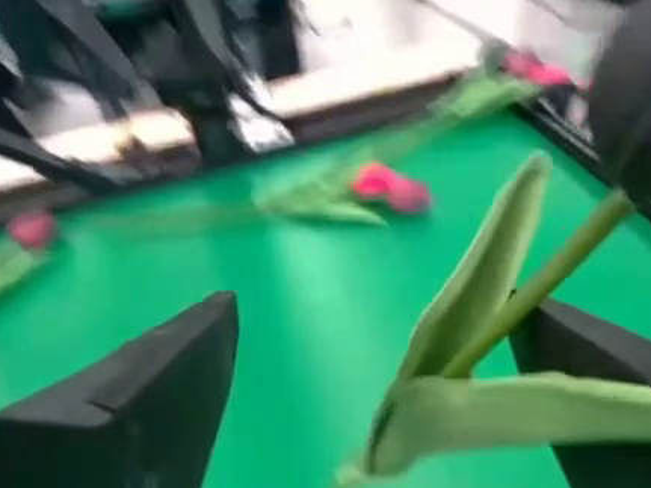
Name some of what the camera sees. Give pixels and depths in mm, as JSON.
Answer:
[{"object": "leaf", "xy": [490, 290], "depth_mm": 95}]

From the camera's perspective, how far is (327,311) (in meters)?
0.418

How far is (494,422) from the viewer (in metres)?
0.080

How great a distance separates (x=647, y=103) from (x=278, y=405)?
33.5 cm

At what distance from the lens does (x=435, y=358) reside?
0.095 m

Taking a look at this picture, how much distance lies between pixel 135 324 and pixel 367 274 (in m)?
0.212

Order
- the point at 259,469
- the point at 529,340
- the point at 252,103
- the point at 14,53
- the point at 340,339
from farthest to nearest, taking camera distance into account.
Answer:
1. the point at 252,103
2. the point at 340,339
3. the point at 259,469
4. the point at 14,53
5. the point at 529,340

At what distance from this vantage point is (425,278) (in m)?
0.432

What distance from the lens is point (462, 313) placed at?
9.5 cm

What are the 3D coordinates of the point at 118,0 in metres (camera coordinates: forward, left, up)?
(0.223, 0.096, 0.113)

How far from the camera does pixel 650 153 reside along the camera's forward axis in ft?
0.216

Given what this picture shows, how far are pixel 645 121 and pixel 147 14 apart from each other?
0.762 ft

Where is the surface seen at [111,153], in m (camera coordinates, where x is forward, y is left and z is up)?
(0.634, 0.282, 0.119)

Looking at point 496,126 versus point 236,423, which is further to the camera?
point 496,126

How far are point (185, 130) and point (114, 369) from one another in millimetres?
630

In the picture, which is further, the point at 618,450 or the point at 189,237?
the point at 189,237

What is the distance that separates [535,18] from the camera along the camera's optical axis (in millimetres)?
2811

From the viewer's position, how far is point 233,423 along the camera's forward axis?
355 millimetres
